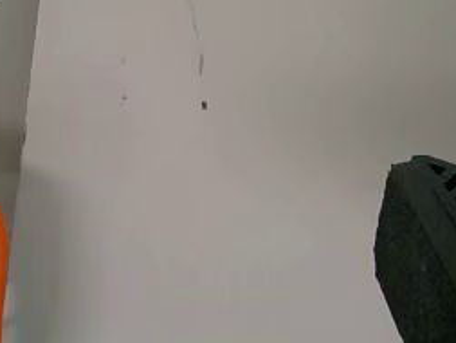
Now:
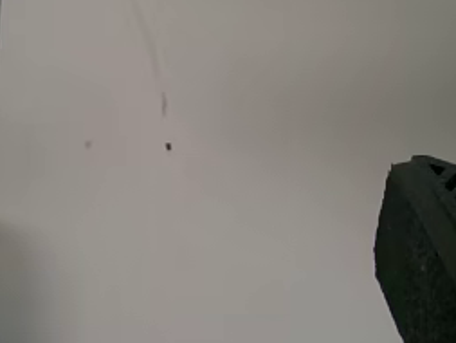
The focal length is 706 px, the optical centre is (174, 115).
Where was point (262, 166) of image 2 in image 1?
[295, 131]
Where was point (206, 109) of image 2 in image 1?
[242, 72]
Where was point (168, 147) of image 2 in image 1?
[203, 106]
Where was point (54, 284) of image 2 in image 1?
[84, 231]
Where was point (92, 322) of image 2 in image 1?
[119, 270]
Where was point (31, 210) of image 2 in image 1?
[65, 159]
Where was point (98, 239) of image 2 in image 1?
[129, 191]
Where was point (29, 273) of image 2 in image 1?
[60, 219]
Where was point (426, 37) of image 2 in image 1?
out of view
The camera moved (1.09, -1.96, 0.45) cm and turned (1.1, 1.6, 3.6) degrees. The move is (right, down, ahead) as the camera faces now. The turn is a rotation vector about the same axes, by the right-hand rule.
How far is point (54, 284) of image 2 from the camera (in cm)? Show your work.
Same point in image 1: (84, 231)
Lens distortion: small
With the camera's turn undone = (84, 231) rotated by (-1.1, -1.6, -3.6) degrees = (72, 252)
Parallax in y = 252 - 284 = -32 px
Pixels from centre = 252 - 115 = 137 px
Depth = (focal length * move down - pixels from centre * move ahead) / parallax = (706 * (-1.96) - 137 * 0.45) / (-32) = (-1383.76 - 61.65) / (-32) = -1445.41 / (-32) = 45.2 cm
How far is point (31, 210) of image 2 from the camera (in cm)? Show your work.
Same point in image 1: (65, 159)
Lens distortion: small
With the camera's turn undone = (65, 159) rotated by (-1.1, -1.6, -3.6) degrees = (48, 180)
Parallax in y = 180 - 210 = -30 px
Pixels from centre = 180 - 115 = 65 px
Depth = (focal length * move down - pixels from centre * move ahead) / parallax = (706 * (-1.96) - 65 * 0.45) / (-30) = (-1383.76 - 29.25) / (-30) = -1413.01 / (-30) = 47.1 cm
